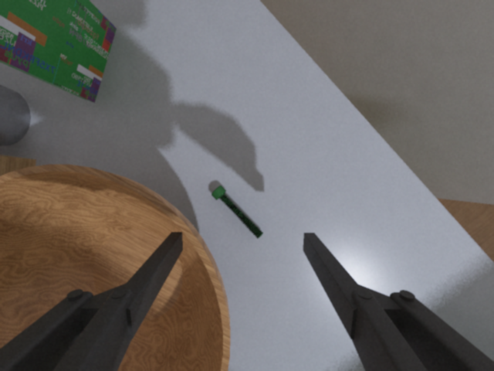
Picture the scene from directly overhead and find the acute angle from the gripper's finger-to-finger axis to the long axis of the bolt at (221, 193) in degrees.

45

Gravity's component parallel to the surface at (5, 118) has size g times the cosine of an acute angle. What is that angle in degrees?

4

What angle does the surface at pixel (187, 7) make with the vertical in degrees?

90

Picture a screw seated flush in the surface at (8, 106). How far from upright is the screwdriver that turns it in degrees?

86

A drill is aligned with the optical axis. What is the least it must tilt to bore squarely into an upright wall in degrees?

86

